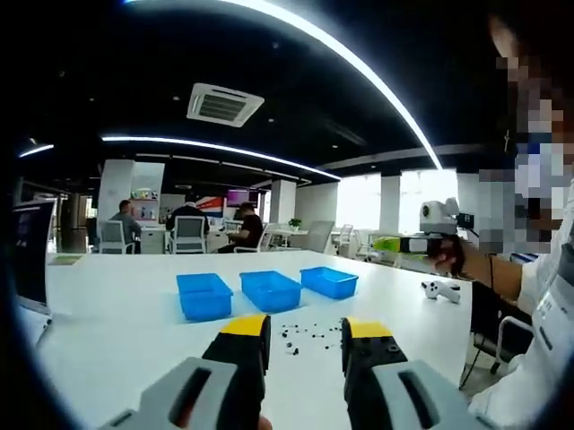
Pick the nearer of the air-conditioning vent seen at (224, 104) and the loose resistors seen at (313, 336).
loose resistors
Find the depth of pixel (291, 324). Answer in metres.
0.37
Can you tell how far pixel (331, 362) is from the camera, in metres?
0.24
Check whether pixel (304, 294) lies at a greater depth than pixel (260, 160).
No
is pixel (308, 133) behind pixel (392, 170) depth-wise
No
How much distance separates the camera from pixel (157, 168), in metres?
2.88
